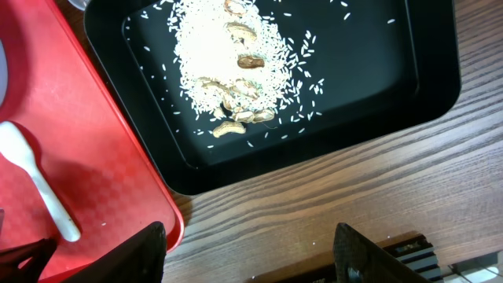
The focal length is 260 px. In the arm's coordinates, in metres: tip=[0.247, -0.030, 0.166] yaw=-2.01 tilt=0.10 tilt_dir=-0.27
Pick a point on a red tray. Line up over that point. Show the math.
Red tray: at (104, 180)
Where the gripper would land: (253, 121)
Error right in the picture ≈ -0.170 m
Error up in the picture ≈ -0.073 m
Picture right, in the arm's axes = (cos(yaw), sin(yaw)) = (cos(-2.01), sin(-2.01)) = (-0.425, -0.905)
Picture up, in the arm's axes = (-sin(yaw), cos(yaw)) = (0.905, -0.425)
Move = error right × picture right + error up × picture up = -0.170 × (-0.425, -0.905) + (-0.073) × (0.905, -0.425) = (0.006, 0.185) m
Goal = tip + move = (0.247, -0.030) + (0.006, 0.185) = (0.253, 0.155) m
Length of the move = √(0.006² + 0.185²) = 0.185 m
Lined up before the move (within 0.02 m)? 0.185 ≥ 0.02, so no
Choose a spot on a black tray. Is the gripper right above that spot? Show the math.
Black tray: at (387, 65)
Where the gripper would land: (253, 121)
Error right in the picture ≈ 0.123 m
Error up in the picture ≈ 0.055 m
Picture right, in the arm's axes = (cos(yaw), sin(yaw)) = (cos(-2.01), sin(-2.01)) = (-0.425, -0.905)
Picture up, in the arm's axes = (-sin(yaw), cos(yaw)) = (0.905, -0.425)
Move = error right × picture right + error up × picture up = 0.123 × (-0.425, -0.905) + 0.055 × (0.905, -0.425) = (-0.002, -0.135) m
Goal = tip + move = (0.247, -0.030) + (-0.002, -0.135) = (0.245, -0.165) m
Length of the move = √((-0.002)² + (-0.135)²) = 0.135 m
Lined up (within 0.02 m)? 0.135 ≥ 0.02, so no
